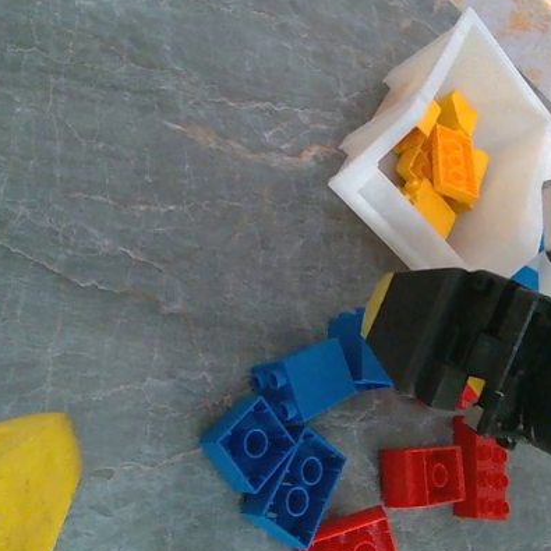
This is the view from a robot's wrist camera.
(1) Is it the orange brick seen at (449, 147) or the hollow blue brick seen at (302, 384) that's closer to the gripper fingers?
Solution: the hollow blue brick
